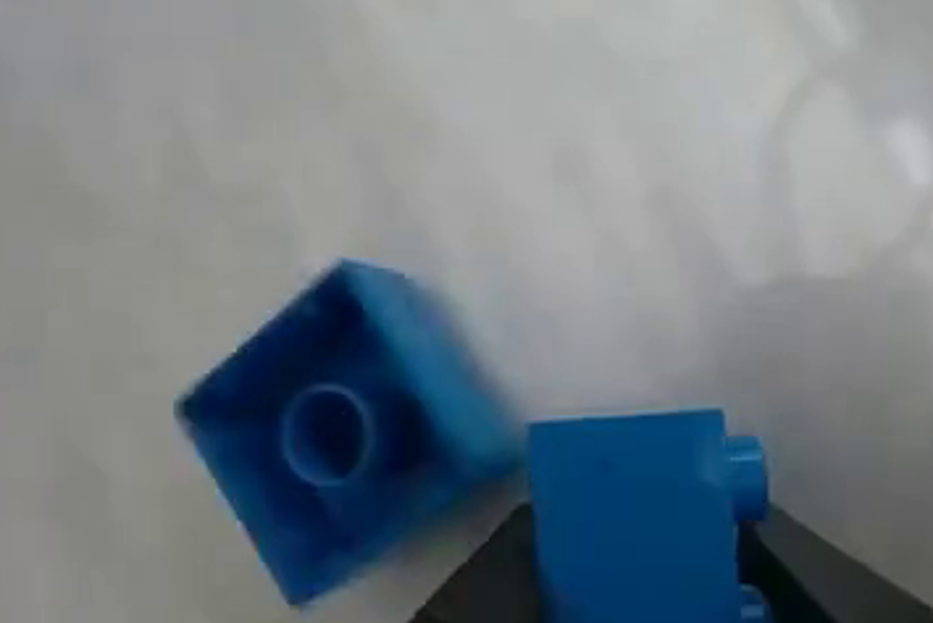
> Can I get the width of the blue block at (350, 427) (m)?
About 0.038 metres
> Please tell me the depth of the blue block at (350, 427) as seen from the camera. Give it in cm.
About 11.6 centimetres
